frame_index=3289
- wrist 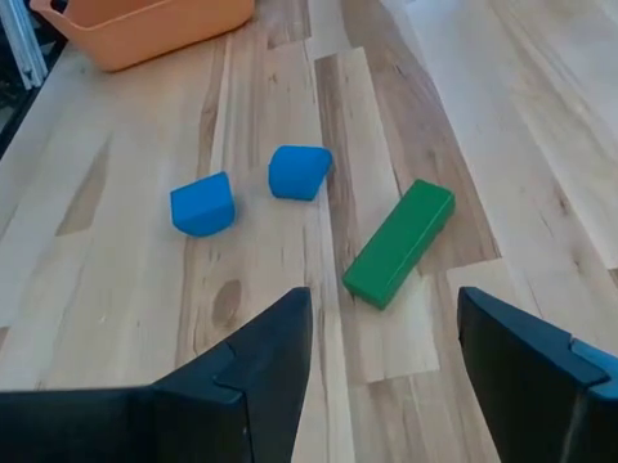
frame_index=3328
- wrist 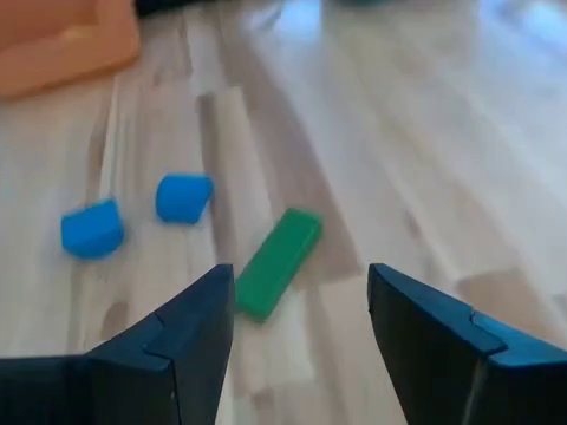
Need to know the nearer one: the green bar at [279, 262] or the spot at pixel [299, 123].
the green bar at [279, 262]
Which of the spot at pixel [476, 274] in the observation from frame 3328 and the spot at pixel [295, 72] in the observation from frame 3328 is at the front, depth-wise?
the spot at pixel [476, 274] in the observation from frame 3328
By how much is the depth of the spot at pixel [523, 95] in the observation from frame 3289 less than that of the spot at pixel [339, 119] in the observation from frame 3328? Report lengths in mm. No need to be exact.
57 millimeters
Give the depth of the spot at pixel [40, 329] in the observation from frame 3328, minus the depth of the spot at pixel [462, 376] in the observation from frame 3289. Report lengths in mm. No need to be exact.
50 millimeters
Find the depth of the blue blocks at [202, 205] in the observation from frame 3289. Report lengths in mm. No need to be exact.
268 millimeters
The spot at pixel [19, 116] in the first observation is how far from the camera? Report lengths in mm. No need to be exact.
470 millimeters
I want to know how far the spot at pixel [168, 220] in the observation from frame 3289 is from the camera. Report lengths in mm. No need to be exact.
302 millimeters
